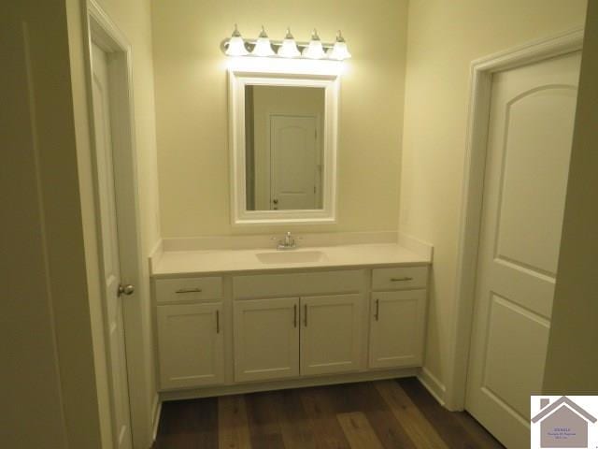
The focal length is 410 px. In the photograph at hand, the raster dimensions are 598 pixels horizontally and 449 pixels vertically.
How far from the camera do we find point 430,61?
2.49m

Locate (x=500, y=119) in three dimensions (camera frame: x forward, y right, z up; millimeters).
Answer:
(2014, 1001, 522)

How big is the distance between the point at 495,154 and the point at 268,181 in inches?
55.9

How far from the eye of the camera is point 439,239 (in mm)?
2439

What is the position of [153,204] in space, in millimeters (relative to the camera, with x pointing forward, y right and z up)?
(2400, -861, 119)

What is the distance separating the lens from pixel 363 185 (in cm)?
291

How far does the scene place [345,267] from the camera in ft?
8.04

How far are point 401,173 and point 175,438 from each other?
220 centimetres

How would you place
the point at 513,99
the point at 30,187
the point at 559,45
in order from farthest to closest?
the point at 513,99
the point at 559,45
the point at 30,187

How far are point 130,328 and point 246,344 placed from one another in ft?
2.39

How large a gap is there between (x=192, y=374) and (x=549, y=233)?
2004 mm

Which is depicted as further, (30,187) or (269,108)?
(269,108)

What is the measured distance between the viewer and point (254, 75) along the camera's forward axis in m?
2.63

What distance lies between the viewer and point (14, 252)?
3.47 ft

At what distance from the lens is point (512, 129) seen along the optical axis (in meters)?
1.95

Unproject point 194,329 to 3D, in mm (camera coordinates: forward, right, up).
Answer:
(2340, -602, -607)

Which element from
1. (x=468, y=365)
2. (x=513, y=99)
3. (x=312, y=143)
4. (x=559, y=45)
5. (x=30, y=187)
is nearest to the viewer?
(x=30, y=187)

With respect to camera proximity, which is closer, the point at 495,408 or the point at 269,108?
the point at 495,408

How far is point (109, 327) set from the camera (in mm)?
1316

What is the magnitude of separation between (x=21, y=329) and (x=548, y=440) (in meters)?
1.50

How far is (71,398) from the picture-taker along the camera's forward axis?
45.4 inches

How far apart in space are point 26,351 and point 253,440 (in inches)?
54.7

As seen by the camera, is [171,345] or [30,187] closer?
[30,187]
